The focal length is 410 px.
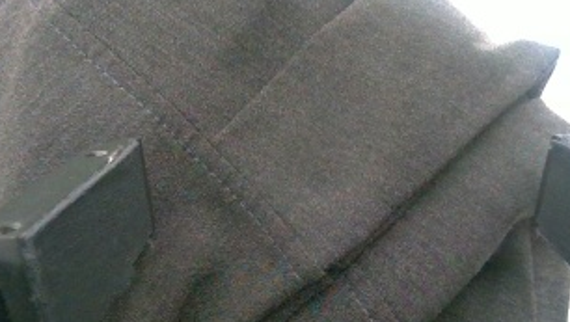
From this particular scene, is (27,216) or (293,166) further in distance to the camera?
(293,166)

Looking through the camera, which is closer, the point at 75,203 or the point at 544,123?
the point at 75,203

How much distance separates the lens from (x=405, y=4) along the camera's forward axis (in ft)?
0.399

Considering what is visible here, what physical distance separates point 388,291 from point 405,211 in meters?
0.020

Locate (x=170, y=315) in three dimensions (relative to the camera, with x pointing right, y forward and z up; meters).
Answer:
(-0.028, 0.101, -0.038)

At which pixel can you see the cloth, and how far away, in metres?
(293, 77), 0.121 metres

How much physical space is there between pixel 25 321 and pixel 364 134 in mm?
82

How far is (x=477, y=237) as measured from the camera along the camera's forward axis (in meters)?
0.092

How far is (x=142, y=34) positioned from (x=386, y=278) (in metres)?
0.101

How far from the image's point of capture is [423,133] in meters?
0.104

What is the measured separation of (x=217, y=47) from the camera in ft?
0.410

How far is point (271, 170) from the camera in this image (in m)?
0.108

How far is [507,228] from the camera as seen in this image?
92 millimetres

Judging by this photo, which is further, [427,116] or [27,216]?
[427,116]

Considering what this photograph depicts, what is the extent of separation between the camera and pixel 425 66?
0.377 ft

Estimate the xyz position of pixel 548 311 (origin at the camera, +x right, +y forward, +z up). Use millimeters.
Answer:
(64, 93, -37)

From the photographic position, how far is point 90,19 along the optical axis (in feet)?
0.434
